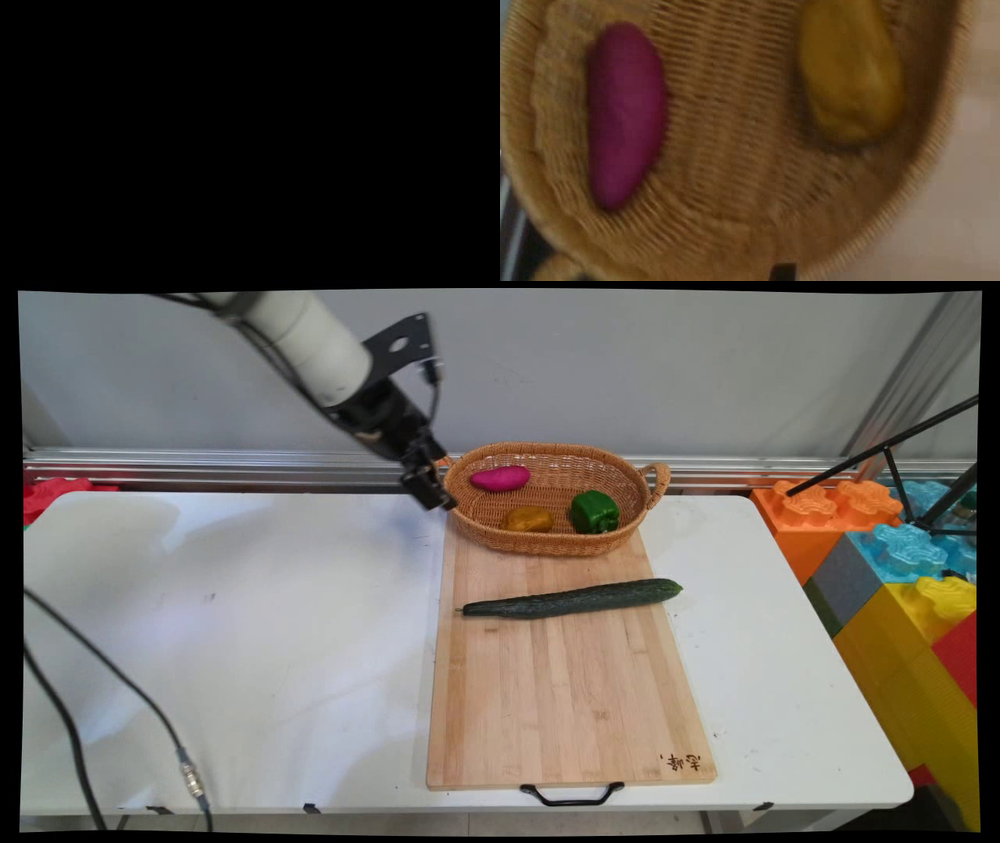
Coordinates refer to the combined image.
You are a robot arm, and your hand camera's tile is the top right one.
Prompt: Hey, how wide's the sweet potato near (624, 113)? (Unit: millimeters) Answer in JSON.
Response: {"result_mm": 46}

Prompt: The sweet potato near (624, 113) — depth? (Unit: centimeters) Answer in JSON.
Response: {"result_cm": 39.9}

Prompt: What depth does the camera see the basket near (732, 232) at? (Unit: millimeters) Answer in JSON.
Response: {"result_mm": 416}

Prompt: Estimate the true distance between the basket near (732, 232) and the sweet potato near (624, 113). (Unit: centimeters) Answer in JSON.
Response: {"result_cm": 9.6}

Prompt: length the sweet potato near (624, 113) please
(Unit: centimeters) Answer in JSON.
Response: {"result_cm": 10.9}

